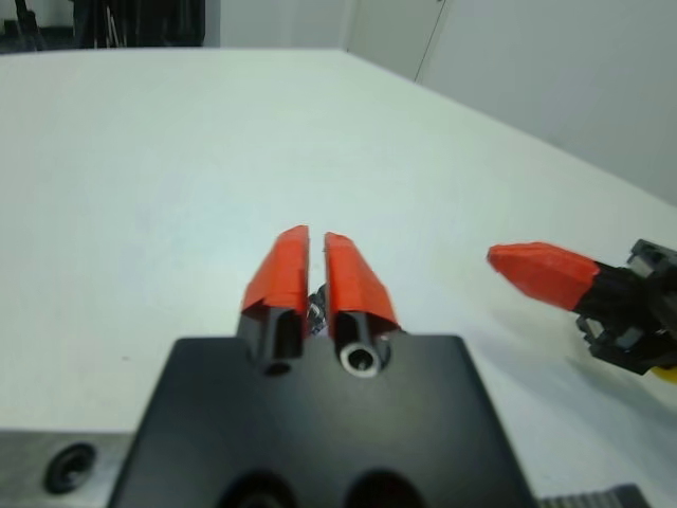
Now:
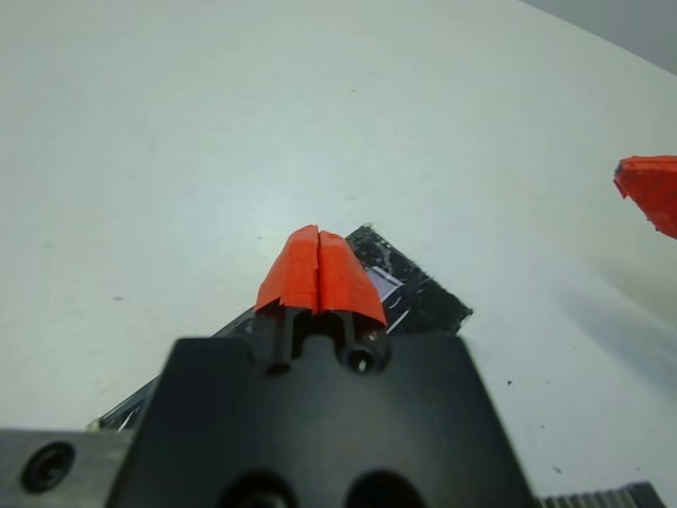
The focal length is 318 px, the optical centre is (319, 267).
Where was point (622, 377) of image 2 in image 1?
[515, 410]
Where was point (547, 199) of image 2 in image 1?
[458, 282]
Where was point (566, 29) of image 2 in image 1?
[478, 144]
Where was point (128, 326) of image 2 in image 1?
hidden
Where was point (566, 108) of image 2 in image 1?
[474, 211]
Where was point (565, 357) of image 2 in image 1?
hidden
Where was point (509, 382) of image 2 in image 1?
hidden
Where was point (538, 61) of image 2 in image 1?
[454, 175]
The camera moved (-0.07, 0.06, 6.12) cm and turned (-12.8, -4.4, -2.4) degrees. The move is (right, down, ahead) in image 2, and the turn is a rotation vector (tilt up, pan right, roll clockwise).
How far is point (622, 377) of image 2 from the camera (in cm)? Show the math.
In image 1: (515, 410)
Lens distortion: too large to triangulate
Depth by eye: about 13.1 cm
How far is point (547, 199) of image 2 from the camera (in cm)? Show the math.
In image 1: (458, 282)
Lens distortion: small
Without the rotation = (458, 282) rotated by (12.8, 4.4, 2.4) degrees = (491, 216)
Shift in x = 491 - 547 = -56 px
Pixels from centre = 491 - 319 = 172 px
Depth = (focal length * move right - pixels from centre * move ahead) / shift = (318 * (-0.07) - 172 * 6.12) / (-56) = (-22.26 - 1052.64) / (-56) = -1074.9 / (-56) = 19.2 cm
